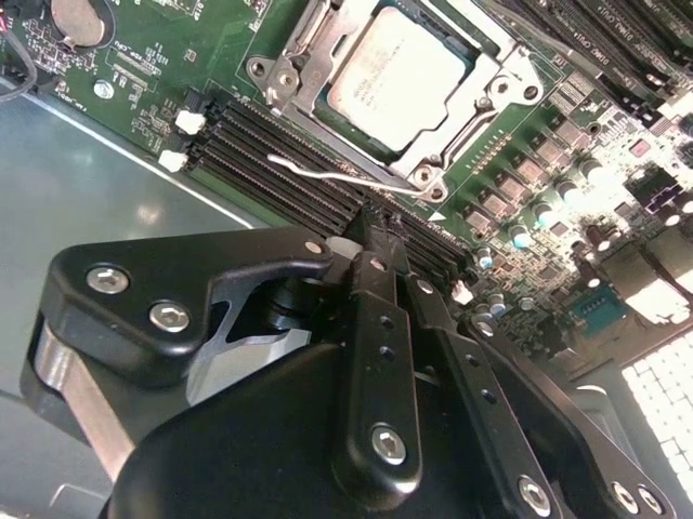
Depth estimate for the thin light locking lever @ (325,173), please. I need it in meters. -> Roughly 0.195 meters from the viewpoint.
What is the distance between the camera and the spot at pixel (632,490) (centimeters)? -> The depth is 8.0 centimeters.
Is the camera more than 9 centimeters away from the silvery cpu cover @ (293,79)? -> yes
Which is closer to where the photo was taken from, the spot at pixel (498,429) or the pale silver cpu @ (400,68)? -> That would be the spot at pixel (498,429).
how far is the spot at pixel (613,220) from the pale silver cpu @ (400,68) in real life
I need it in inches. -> It comes to 4.8 inches.
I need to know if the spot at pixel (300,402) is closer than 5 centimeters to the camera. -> no
